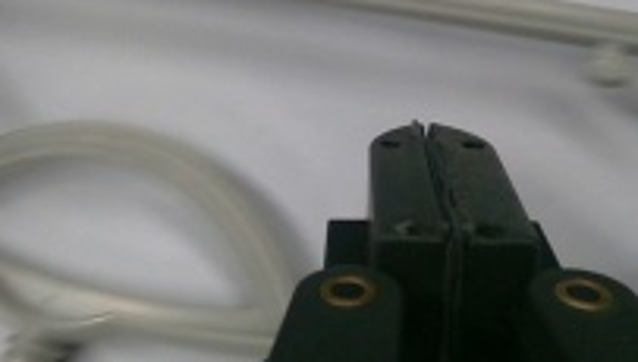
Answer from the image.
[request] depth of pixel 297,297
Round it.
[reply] Roughly 8 centimetres from the viewpoint.
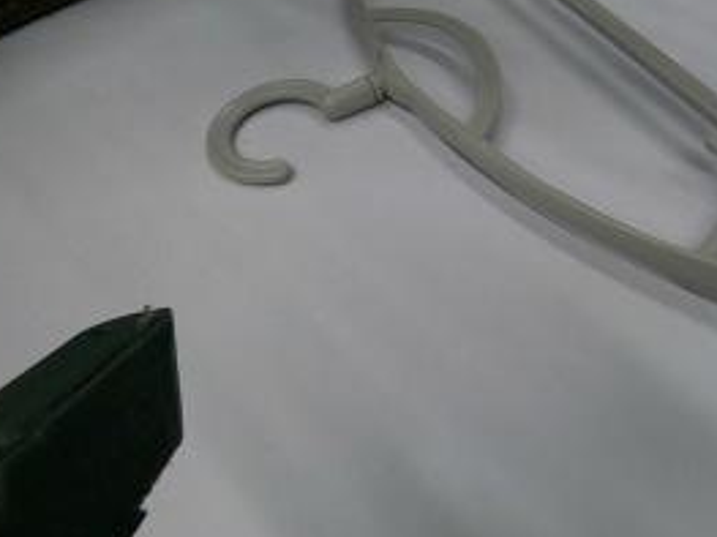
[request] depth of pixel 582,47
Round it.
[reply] Roughly 29 centimetres from the viewpoint.
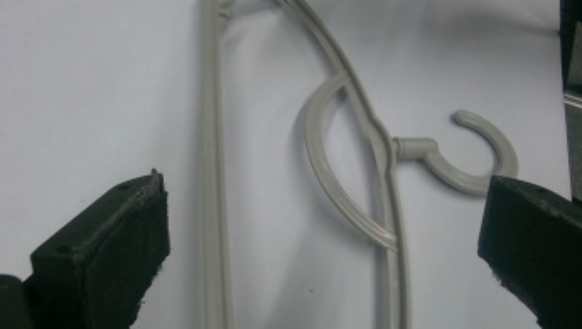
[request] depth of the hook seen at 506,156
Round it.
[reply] Roughly 23 centimetres from the viewpoint.
